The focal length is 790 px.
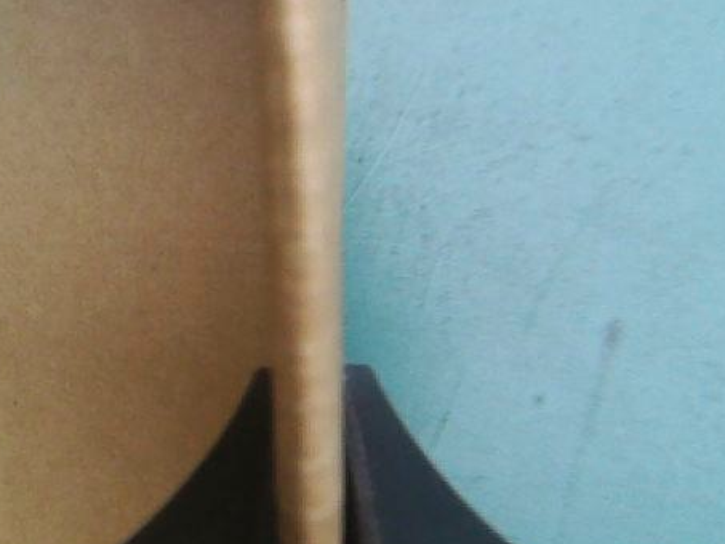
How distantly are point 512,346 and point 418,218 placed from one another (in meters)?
0.062

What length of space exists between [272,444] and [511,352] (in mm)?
232

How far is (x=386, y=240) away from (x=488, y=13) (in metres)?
0.098

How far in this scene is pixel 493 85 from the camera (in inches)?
12.24

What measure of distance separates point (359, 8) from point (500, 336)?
14.0 centimetres

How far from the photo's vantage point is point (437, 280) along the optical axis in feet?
1.032

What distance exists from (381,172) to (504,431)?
0.112 metres

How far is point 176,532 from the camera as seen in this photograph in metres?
0.077

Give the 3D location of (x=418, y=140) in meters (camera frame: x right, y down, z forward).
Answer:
(0.022, -0.052, 0.311)

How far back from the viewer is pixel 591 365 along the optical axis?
31.8 cm

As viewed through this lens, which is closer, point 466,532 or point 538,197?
point 466,532

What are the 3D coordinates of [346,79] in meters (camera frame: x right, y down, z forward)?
(-0.006, -0.076, 0.308)

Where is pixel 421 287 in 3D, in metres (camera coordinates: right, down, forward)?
(0.023, 0.006, 0.314)

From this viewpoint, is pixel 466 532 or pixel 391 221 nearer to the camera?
pixel 466 532

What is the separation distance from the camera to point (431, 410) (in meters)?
0.316

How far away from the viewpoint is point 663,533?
32.1 centimetres

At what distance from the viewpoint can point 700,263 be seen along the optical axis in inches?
12.49

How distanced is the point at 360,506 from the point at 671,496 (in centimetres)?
27.1

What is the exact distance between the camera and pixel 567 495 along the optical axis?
319 mm

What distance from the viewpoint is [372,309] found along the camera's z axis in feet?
1.030
